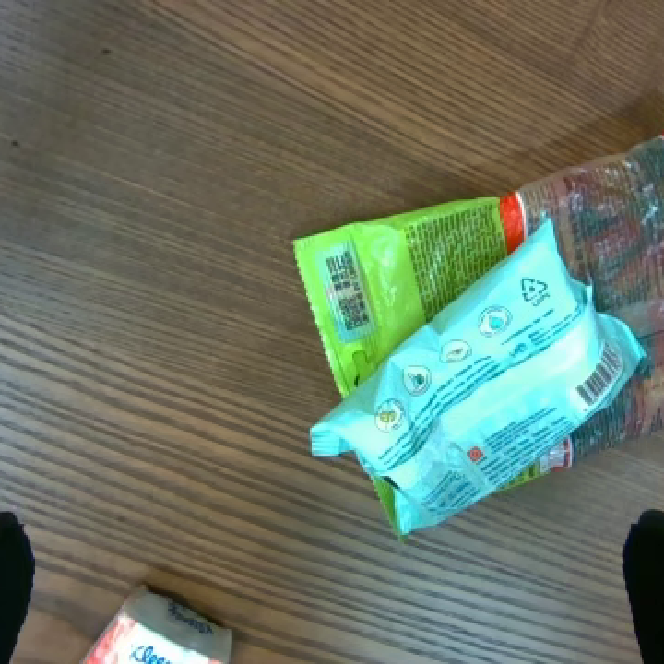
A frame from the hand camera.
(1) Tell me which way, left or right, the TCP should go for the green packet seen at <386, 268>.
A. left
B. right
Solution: B. right
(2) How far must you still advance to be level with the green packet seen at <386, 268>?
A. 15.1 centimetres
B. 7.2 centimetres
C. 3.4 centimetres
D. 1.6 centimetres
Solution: A. 15.1 centimetres
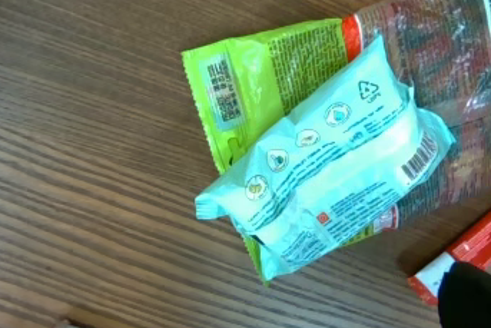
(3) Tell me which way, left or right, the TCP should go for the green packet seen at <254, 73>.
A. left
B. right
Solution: B. right
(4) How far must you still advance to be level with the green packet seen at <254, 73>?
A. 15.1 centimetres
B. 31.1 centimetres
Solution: A. 15.1 centimetres
